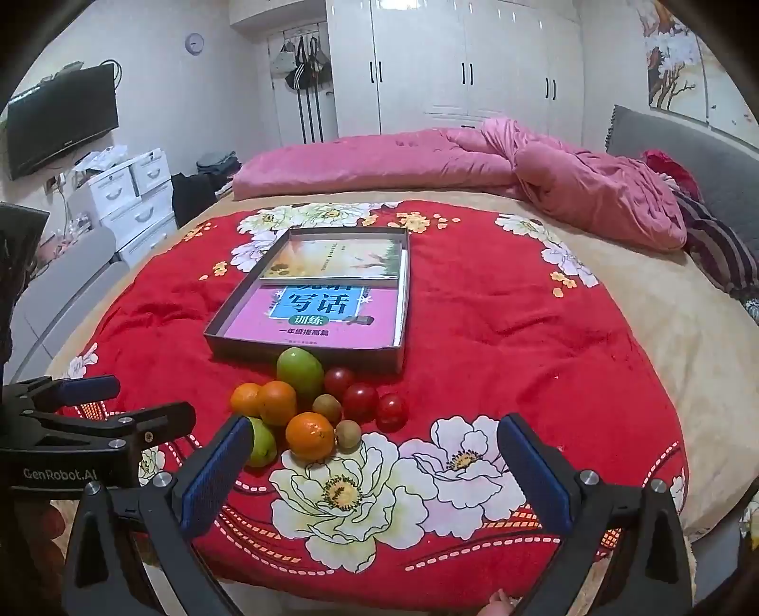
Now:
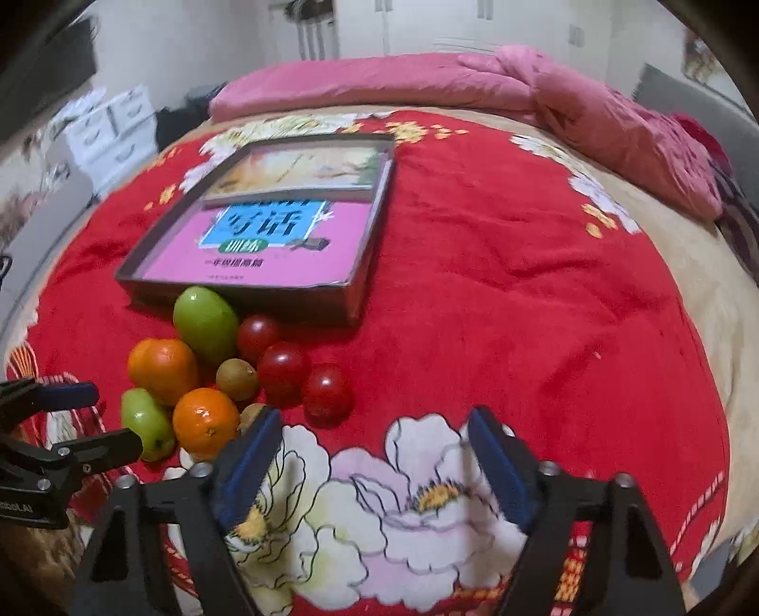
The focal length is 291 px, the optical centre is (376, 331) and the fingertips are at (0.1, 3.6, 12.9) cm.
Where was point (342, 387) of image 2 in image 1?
[402, 406]
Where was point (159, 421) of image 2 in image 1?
[269, 437]
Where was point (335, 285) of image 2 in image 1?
[392, 347]
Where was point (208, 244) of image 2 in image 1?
[278, 317]
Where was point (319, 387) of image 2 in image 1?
[388, 406]
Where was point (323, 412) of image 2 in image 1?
[393, 420]
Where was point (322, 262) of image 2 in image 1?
[373, 333]
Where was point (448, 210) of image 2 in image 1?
[452, 292]
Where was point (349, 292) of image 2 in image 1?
[399, 351]
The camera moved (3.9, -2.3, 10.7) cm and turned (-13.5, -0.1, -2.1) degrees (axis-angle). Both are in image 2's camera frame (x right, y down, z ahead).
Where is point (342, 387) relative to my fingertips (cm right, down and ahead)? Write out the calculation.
Same point in image 1: (402, 406)
Lens distortion: small
Without the rotation = (402, 406) rotated by (13.5, 0.1, 2.1) degrees = (400, 337)
Shift in x = 400 − 342 = 58 px
Pixels from centre = 400 − 376 = 24 px
Depth = (focal length × move right − pixels from centre × move ahead) / shift = (291 × 3.9 − 24 × 10.7) / 58 = (1134.9 − 256.8) / 58 = 878.1 / 58 = 15.1 cm
Right of the camera = (x − centre x) × depth / focal length = (342 − 376) × 15.1 / 291 = -1.8 cm
Down from the camera = (y − centre y) × depth / focal length = (387 − 331) × 15.1 / 291 = 2.9 cm
From the fingertips = (right, down, depth) − fingertips = (-1.8, 2.9, 15.1) − (0.1, 3.6, 12.9) = (-1.9, -0.7, 2.2) cm
Between the fingers? no
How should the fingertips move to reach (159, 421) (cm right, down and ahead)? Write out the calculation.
Same point in image 1: (269, 437)
Lens distortion: too large to triangulate
Depth ≈ 13.6 cm
Right of the camera ≈ -13.3 cm
Down from the camera ≈ 5.6 cm
From the fingertips = (right, down, depth) − fingertips = (-13.3, 5.6, 13.6) − (0.1, 3.6, 12.9) = (-13.4, 2.0, 0.7) cm
Between the fingers? no
